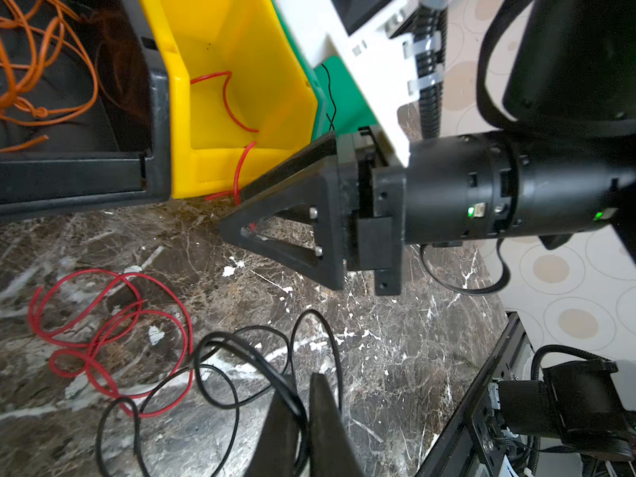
Along the viewing direction, how far away is the black cylinder located at [452, 182]? No need to be exact.
From the viewpoint of this photo, the black cylinder located at [452, 182] is 14 cm away.
Report the point-to-point distance between the point at [530, 194] and the black cylinder located at [452, 182]. No need to be exact.
The distance from the point at [530, 194] to the black cylinder located at [452, 182] is 4 cm.
What depth would a depth sensor at the camera report for the point at [310, 452]? No need to be exact.
The distance from the camera to the point at [310, 452] is 7 cm.
